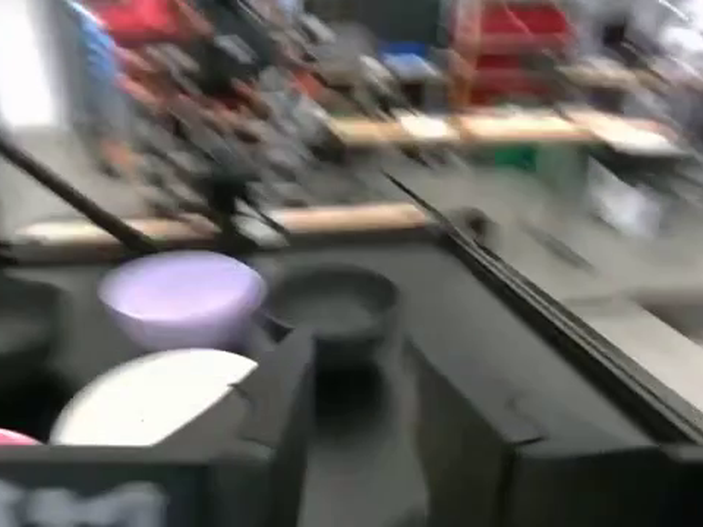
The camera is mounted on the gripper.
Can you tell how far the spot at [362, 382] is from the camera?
about 0.45 m

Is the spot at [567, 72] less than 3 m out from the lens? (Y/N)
N

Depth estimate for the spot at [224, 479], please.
about 0.03 m

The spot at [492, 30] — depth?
about 3.44 m

